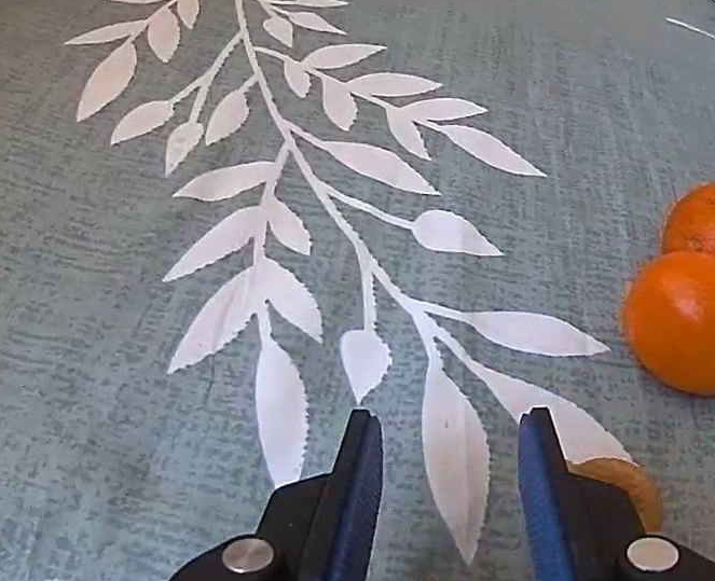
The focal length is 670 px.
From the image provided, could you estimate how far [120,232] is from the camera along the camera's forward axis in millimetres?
199

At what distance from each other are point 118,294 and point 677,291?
6.05 inches

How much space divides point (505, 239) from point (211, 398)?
4.15 inches

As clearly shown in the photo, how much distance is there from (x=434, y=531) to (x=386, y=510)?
0.01m

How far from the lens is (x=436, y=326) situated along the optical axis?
0.18 meters

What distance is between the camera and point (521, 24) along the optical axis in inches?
12.32

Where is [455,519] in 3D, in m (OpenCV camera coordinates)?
(0.021, 0.052, 0.144)

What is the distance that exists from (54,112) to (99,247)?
7.6cm

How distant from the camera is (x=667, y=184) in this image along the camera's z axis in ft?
0.78

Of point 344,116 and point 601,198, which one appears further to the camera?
point 344,116

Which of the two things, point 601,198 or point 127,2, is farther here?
point 127,2

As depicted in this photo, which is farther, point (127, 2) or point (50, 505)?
point (127, 2)

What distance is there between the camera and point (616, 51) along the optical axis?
0.994 feet

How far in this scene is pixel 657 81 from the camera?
0.29m

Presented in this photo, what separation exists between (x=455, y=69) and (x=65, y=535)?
0.24 metres

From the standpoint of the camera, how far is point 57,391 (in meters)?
0.16

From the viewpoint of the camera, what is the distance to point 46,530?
130mm

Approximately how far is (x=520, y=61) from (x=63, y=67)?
204 millimetres

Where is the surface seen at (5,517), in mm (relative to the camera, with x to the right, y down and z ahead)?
(-82, 52, 130)

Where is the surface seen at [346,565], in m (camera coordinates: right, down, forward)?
(-0.002, 0.036, 0.081)

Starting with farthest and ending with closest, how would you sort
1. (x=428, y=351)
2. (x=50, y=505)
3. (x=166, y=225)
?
1. (x=166, y=225)
2. (x=428, y=351)
3. (x=50, y=505)

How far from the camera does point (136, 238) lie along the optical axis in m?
0.20

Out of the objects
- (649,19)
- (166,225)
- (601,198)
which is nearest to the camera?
(166,225)
